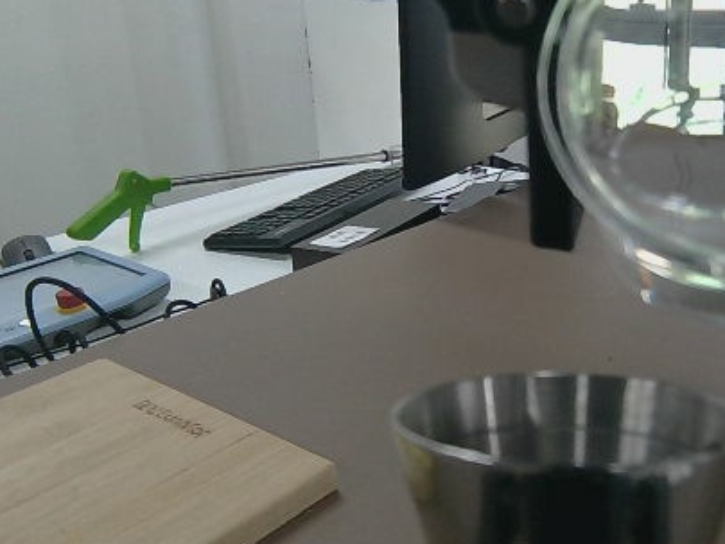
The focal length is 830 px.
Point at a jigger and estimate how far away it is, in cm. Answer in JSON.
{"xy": [569, 492], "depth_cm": 8.9}
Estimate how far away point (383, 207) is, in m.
1.17
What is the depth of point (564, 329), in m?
0.66
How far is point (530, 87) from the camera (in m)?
0.11
